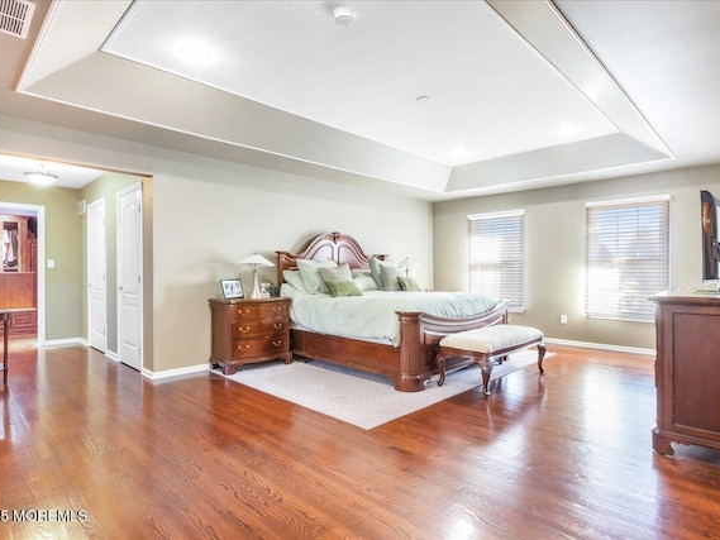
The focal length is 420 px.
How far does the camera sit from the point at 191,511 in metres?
1.98

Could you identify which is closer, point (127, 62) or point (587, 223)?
point (127, 62)

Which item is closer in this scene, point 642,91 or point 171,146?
point 642,91

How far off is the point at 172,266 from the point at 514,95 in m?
3.82

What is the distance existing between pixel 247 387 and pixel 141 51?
2924 mm

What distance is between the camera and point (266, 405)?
11.6ft

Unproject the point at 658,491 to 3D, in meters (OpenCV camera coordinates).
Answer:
(1.50, 1.11, 2.10)

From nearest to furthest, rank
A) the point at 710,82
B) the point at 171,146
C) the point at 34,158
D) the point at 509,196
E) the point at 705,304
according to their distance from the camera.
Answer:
the point at 705,304
the point at 710,82
the point at 34,158
the point at 171,146
the point at 509,196

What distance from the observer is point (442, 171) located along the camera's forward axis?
6.46 meters

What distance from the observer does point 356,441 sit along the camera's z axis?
274 centimetres

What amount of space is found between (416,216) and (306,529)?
621 cm

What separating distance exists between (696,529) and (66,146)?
16.5 feet

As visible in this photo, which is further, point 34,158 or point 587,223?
point 587,223

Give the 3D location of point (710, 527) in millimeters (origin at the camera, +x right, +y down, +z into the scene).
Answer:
(1501, 1105, 1790)

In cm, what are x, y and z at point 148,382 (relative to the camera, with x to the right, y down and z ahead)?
(-212, 113, 428)

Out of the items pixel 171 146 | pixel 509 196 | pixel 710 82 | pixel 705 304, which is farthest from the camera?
pixel 509 196

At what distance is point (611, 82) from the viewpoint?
9.67 feet

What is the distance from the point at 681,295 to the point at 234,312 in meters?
3.91

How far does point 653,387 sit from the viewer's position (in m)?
3.90

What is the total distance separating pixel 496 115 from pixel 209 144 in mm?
2941

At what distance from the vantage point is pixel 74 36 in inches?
100

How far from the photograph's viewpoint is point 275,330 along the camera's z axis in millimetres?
4971

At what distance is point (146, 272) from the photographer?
181 inches
